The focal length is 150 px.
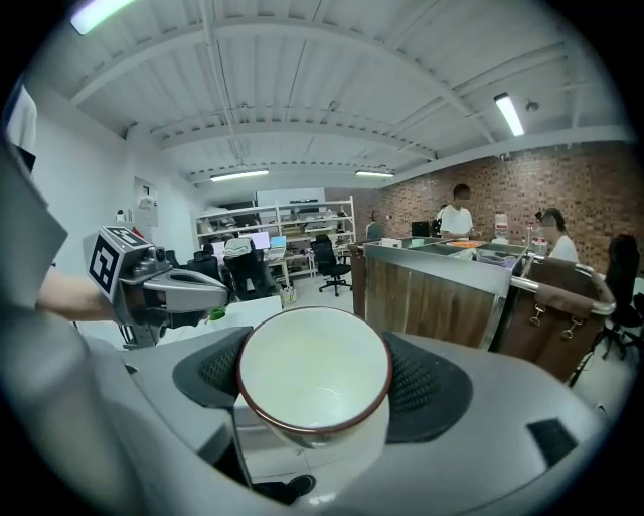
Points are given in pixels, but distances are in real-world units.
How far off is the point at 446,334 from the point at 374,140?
3116 millimetres

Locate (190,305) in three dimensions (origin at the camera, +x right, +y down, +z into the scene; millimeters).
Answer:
(-141, 56, 137)

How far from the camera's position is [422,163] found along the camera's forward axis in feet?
10.686

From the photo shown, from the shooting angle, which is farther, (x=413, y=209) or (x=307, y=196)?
(x=307, y=196)

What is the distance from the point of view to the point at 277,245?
299.1cm

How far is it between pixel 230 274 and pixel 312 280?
1.990 metres

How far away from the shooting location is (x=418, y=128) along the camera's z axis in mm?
1956

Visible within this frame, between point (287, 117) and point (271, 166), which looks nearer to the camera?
point (287, 117)

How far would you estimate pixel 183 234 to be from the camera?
2512 millimetres

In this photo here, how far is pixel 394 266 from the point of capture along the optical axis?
671 mm

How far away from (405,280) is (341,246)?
319.7 cm

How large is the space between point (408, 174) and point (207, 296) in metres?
5.166

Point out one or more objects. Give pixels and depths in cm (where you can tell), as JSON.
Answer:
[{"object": "cart", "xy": [443, 292], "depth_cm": 42.9}, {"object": "white cup", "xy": [315, 370]}]

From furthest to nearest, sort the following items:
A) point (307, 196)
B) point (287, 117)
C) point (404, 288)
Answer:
point (307, 196) > point (287, 117) > point (404, 288)

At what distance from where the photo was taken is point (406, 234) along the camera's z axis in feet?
14.109

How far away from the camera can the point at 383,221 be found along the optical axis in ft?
16.896

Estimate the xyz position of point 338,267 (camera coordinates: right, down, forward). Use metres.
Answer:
(0.407, 0.213, 2.761)

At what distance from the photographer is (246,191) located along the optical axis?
3.817m
